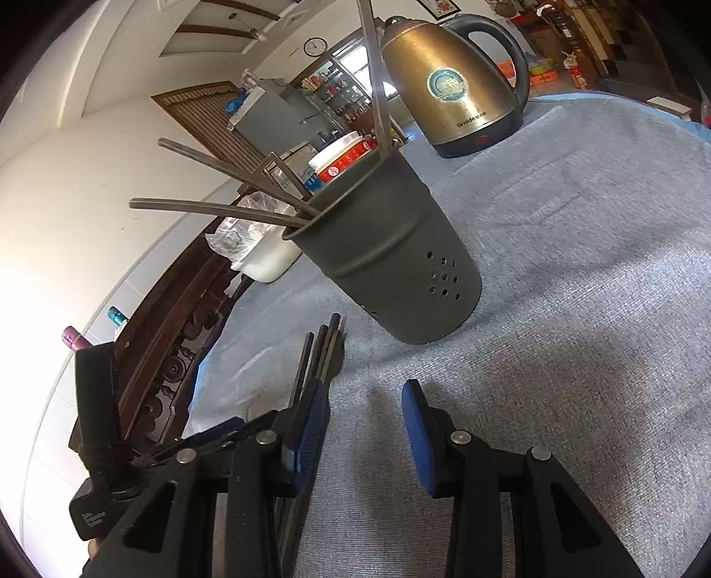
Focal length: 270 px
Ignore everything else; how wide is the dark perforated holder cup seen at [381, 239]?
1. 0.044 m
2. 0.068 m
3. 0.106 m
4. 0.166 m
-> 2
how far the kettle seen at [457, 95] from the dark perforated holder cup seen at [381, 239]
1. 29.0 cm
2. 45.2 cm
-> 1
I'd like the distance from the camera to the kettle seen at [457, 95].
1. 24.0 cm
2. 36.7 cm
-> 1
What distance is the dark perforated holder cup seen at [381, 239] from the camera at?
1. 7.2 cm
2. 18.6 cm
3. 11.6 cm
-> 3
